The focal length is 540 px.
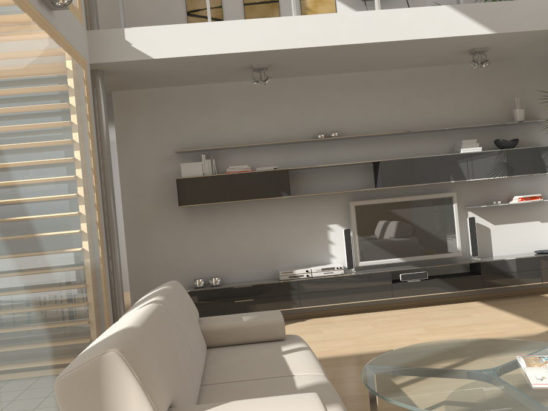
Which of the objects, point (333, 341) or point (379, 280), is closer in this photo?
point (333, 341)

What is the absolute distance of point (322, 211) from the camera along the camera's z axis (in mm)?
6096

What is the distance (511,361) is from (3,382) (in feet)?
8.18

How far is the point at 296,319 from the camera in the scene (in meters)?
5.92

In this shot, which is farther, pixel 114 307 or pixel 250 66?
pixel 250 66

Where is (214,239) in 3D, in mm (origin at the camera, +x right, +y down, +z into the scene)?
(-668, 376, 5998)

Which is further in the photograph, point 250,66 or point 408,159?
point 408,159

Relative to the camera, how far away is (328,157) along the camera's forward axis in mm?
6108

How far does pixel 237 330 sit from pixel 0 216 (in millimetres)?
1467

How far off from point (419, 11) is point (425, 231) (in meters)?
2.37

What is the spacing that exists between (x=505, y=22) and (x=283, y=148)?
8.31 feet

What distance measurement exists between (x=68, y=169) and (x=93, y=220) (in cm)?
69

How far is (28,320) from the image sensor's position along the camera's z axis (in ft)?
9.62

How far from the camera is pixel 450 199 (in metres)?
6.12

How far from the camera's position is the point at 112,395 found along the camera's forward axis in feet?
5.52

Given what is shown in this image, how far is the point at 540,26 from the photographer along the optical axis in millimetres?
5162

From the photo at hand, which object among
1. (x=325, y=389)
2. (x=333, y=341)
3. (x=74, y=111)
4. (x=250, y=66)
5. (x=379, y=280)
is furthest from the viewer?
(x=379, y=280)

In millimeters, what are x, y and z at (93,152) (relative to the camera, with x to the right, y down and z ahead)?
(-1581, -463, 4675)

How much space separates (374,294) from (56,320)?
3.48 m

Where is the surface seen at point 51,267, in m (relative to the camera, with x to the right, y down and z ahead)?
(-1.41, 0.39, 3.38)

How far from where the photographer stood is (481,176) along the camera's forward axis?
5.93 m

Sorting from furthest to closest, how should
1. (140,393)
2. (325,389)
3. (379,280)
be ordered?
1. (379,280)
2. (325,389)
3. (140,393)

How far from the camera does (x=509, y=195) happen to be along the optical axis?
20.5 ft
